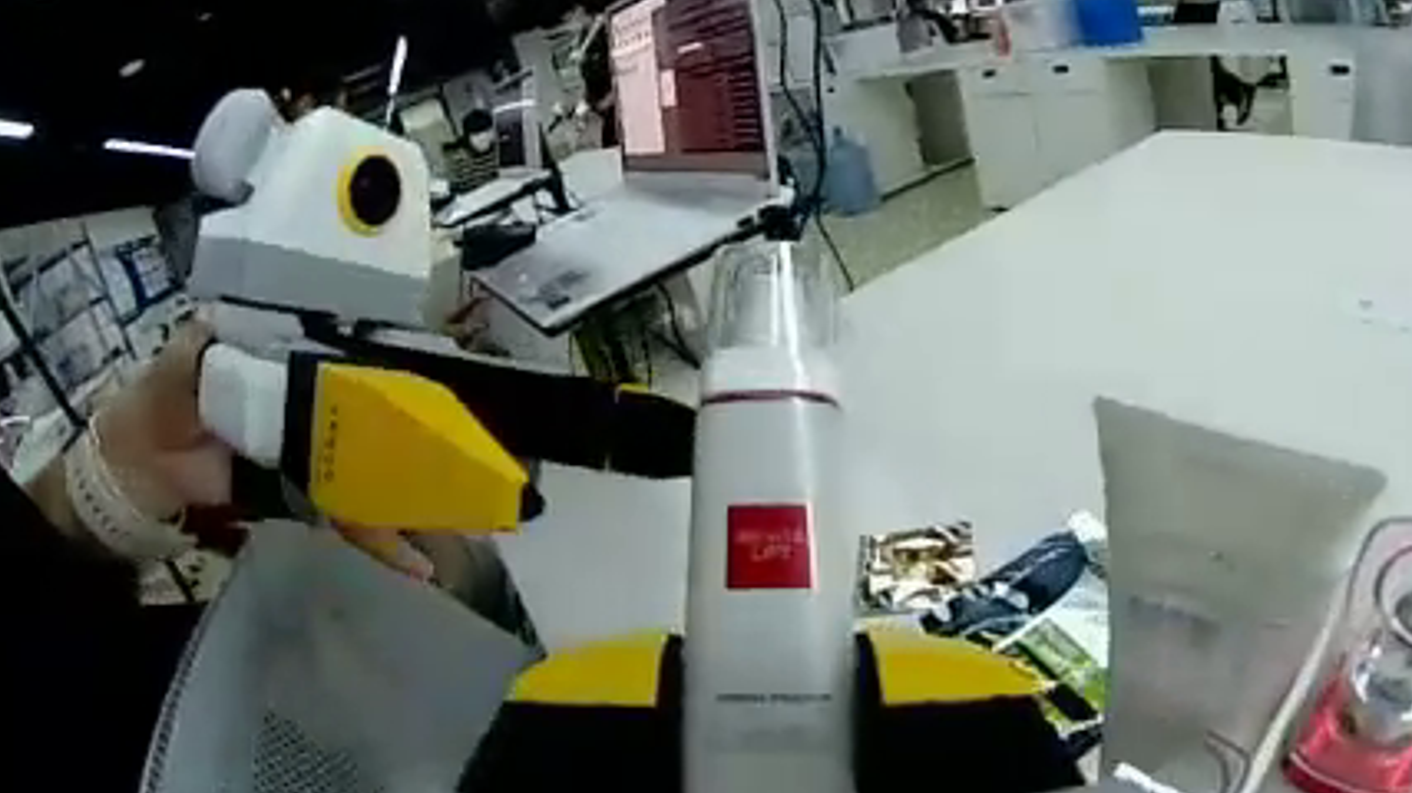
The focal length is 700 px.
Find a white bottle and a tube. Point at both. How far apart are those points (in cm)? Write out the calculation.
White bottle: at (772, 523), depth ~ 11.0 cm
Tube: at (1211, 586), depth ~ 10.9 cm
Gap in the image plane ~ 8.7 cm
Depth gap = 11.0 - 10.9 = 0.1 cm
Straight-line distance = sqrt(gap in the image plane**2 + depth gap**2) = sqrt(8.7**2 + 0.1**2) = 8.7 cm
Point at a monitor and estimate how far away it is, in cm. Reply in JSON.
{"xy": [699, 61], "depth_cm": 66.2}
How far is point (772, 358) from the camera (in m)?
0.130
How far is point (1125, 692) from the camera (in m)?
0.134
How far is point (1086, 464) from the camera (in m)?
0.376
